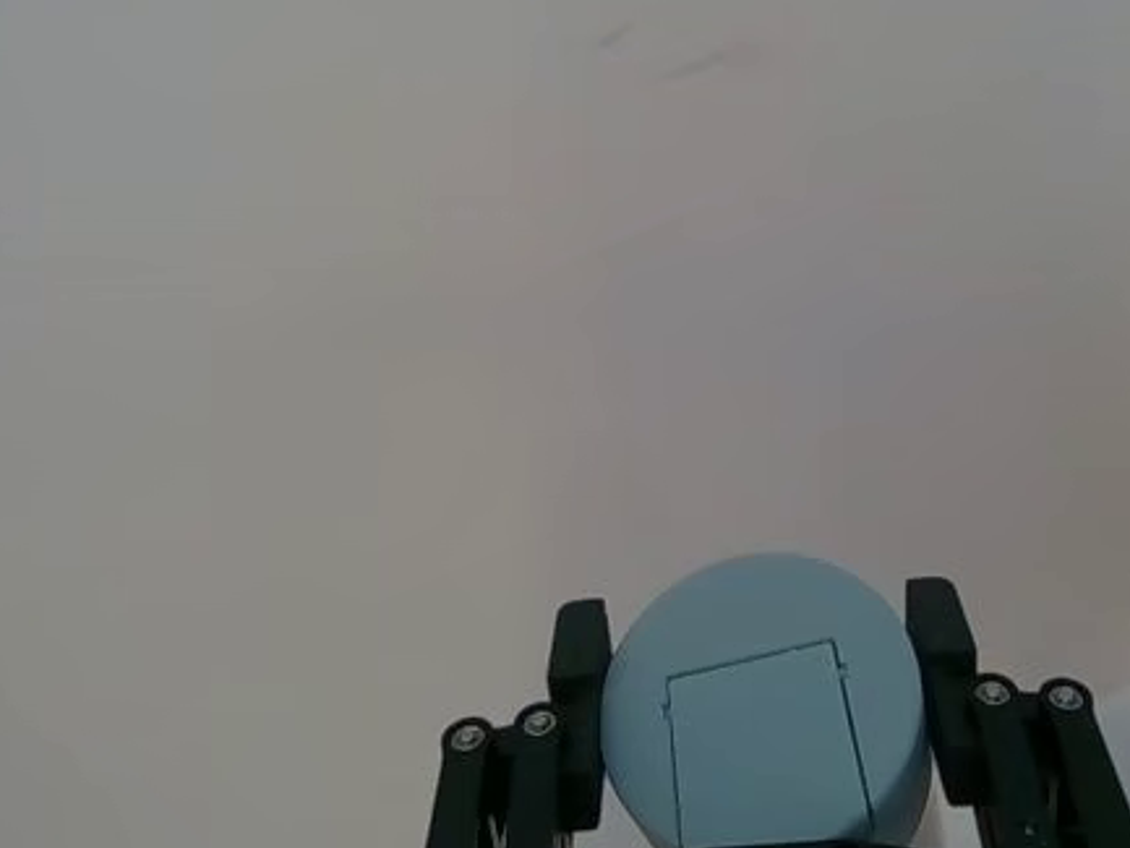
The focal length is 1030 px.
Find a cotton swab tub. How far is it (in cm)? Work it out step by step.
Location: (765, 739)
Endpoints: (604, 711), (922, 694)
Size in pixels = sqrt((922 - 604)**2 + (711 - 694)**2) = 318 px
True size ~ 5.1 cm
Depth = focal length * true size / size in pixels = 1030 * 5.1 / 318 = 16.5 cm
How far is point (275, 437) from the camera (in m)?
0.374
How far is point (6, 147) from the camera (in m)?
0.333
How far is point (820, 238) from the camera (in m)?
0.402
